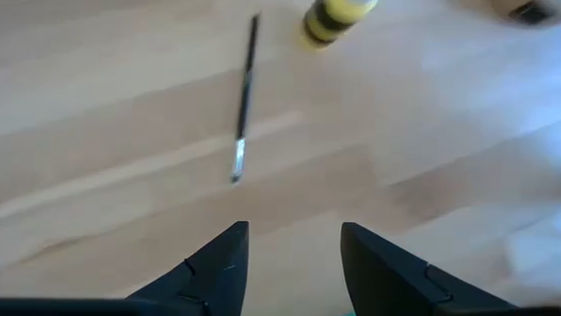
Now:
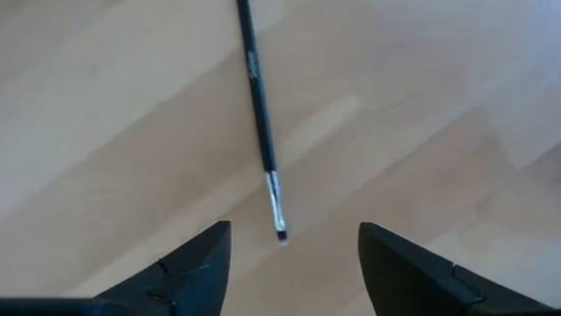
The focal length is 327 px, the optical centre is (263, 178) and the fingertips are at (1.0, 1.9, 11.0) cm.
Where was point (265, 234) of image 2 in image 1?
[223, 177]
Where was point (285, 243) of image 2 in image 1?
[236, 184]
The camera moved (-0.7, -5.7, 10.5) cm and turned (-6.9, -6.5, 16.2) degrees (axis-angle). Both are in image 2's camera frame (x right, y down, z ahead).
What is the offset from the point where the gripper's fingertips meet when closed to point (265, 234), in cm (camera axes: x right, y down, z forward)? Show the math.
Same point in image 1: (223, 177)
Lens distortion: small
With the camera's turn undone = (223, 177) rotated by (6.9, 6.5, -16.2) degrees = (255, 144)
Disparity in y = 144 - 234 = -90 px
Pixels from centre = 144 - 178 = -34 px
Depth = (focal length * move down - pixels from centre * move ahead) / disparity = (327 * (-5.7) - (-34) * 10.5) / (-90) = (-1863.9 - (-357)) / (-90) = -1506.9 / (-90) = 16.7 cm
Right of the camera = (x - centre x) * depth / focal length = (265 - 263) * 16.7 / 327 = 0.1 cm
Down from the camera = (y - centre y) * depth / focal length = (234 - 178) * 16.7 / 327 = 2.9 cm
Offset = (right, down, depth) - fingertips = (0.1, 2.9, 16.7) - (1.0, 1.9, 11.0) = (-0.9, 1.0, 5.7) cm
If I closed now, would that point be between the fingertips? no
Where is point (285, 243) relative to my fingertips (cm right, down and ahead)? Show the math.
Same point in image 1: (236, 184)
Lens distortion: small
With the camera's turn undone = (236, 184) rotated by (6.9, 6.5, -16.2) degrees = (270, 147)
Disparity in y = 147 - 243 = -96 px
Pixels from centre = 147 - 178 = -31 px
Depth = (focal length * move down - pixels from centre * move ahead) / disparity = (327 * (-5.7) - (-31) * 10.5) / (-96) = (-1863.9 - (-325.5)) / (-96) = -1538.4 / (-96) = 16.0 cm
Right of the camera = (x - centre x) * depth / focal length = (285 - 263) * 16.0 / 327 = 1.1 cm
Down from the camera = (y - centre y) * depth / focal length = (243 - 178) * 16.0 / 327 = 3.2 cm
Offset = (right, down, depth) - fingertips = (1.1, 3.2, 16.0) - (1.0, 1.9, 11.0) = (0.1, 1.3, 5.0) cm
If I closed now, would that point be between the fingertips? no
